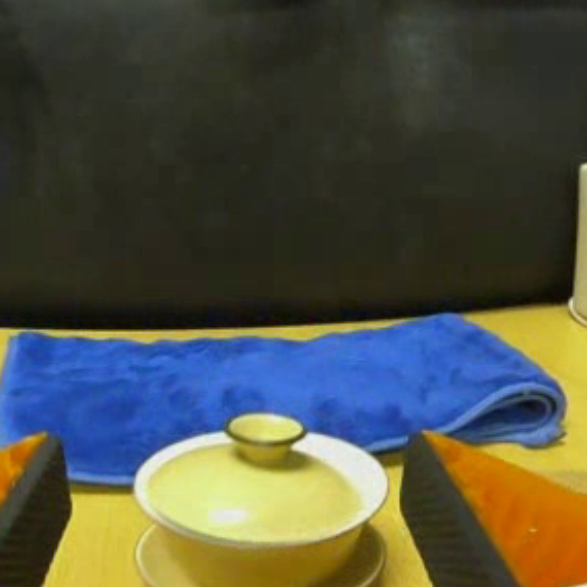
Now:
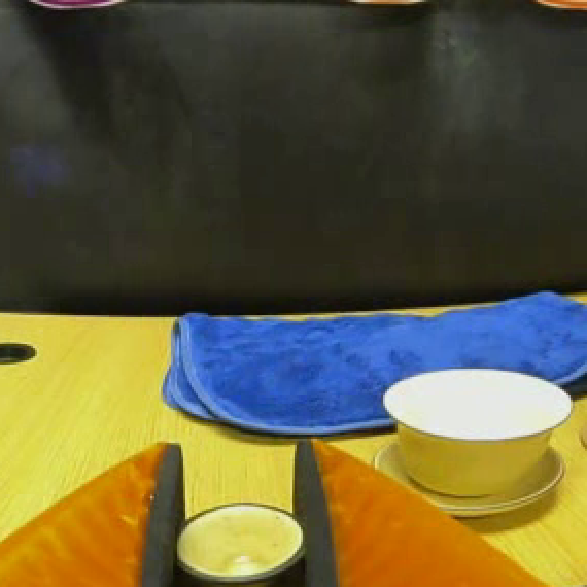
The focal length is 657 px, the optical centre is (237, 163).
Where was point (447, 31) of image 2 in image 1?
[340, 13]
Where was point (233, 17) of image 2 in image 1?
[98, 1]
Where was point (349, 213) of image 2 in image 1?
[228, 217]
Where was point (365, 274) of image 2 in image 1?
[250, 286]
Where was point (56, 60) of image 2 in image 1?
out of view
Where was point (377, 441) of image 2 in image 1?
hidden
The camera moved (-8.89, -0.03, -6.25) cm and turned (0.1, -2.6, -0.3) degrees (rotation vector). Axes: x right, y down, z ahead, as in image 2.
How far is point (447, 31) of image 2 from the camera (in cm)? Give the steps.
Same point in image 1: (340, 13)
Lens distortion: too large to triangulate
Depth by eye ≈ 58.3 cm
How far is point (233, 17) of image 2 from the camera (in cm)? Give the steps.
Same point in image 1: (98, 1)
Lens distortion: too large to triangulate
Depth by eye ≈ 58.8 cm
